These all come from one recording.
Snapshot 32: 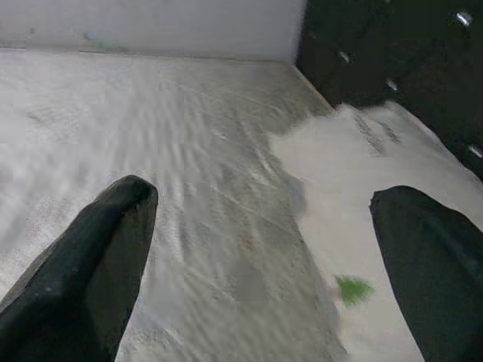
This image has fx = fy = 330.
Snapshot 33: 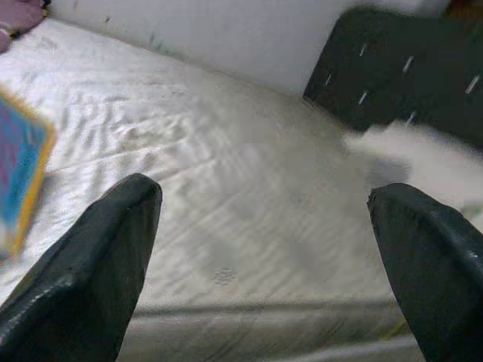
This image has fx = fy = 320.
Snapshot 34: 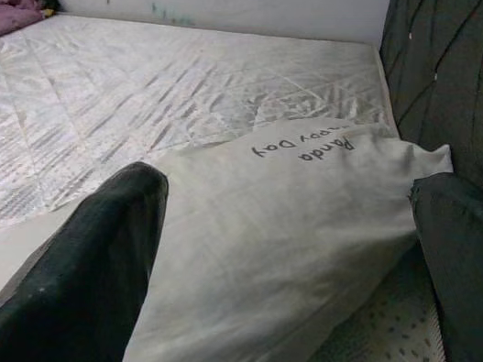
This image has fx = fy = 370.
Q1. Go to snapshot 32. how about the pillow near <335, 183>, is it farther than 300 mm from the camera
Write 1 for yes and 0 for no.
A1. 1

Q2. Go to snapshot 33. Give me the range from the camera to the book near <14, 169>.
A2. The camera is separated from the book near <14, 169> by 354 mm.

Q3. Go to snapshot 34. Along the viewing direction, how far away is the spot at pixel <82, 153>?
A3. In camera coordinates, the spot at pixel <82, 153> has a depth of 739 mm.

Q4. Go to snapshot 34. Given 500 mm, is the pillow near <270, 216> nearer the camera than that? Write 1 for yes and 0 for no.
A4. 1

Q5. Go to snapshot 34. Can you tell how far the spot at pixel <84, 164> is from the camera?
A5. The scene depth at the spot at pixel <84, 164> is 713 mm.

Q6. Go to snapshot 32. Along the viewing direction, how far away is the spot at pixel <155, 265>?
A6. The image puts the spot at pixel <155, 265> at a depth of 532 mm.

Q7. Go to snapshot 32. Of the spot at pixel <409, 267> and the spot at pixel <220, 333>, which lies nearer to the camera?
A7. The spot at pixel <409, 267> and the spot at pixel <220, 333> differ in depth, and the closer of them is the spot at pixel <409, 267>.

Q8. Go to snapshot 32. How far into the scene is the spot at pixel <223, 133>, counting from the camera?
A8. The distance between the camera and the spot at pixel <223, 133> comes out to 896 mm.

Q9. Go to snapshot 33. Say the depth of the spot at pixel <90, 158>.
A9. The spot at pixel <90, 158> lies at roughly 481 mm from the camera.

